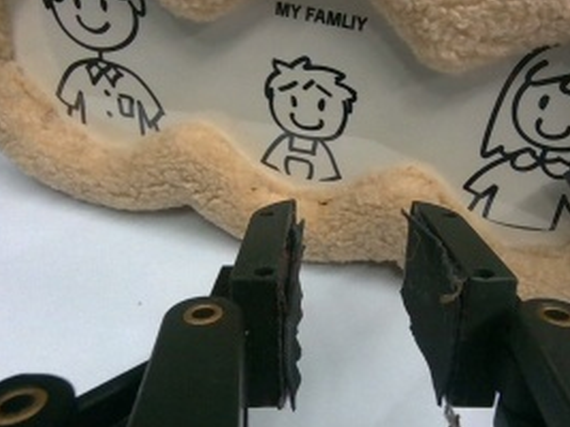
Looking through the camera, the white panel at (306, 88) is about 17.1cm away.
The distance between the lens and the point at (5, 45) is 19.1cm.
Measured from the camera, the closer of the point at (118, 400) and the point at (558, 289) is the point at (118, 400).
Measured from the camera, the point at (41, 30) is 18.9cm away.
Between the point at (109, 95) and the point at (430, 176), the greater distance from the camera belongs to the point at (109, 95).
